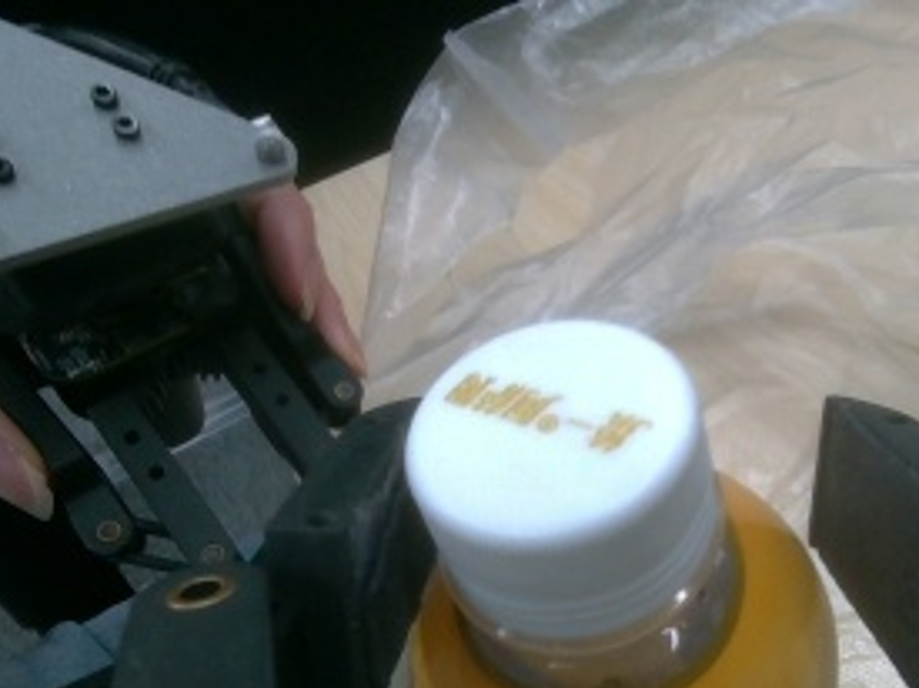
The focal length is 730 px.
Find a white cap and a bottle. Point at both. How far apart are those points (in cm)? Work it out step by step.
White cap: pixel (559, 465), depth ≈ 6.5 cm
Bottle: pixel (623, 666), depth ≈ 6.3 cm
Difference in the image plane ≈ 1.8 cm
Depth difference = 6.5 − 6.3 = 0.2 cm
Straight-line distance = √(difference in the image plane² + depth difference²) = √(1.8² + 0.2²) = 1.8 cm
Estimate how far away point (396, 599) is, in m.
0.078
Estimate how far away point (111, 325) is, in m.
0.167
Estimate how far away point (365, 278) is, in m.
0.407
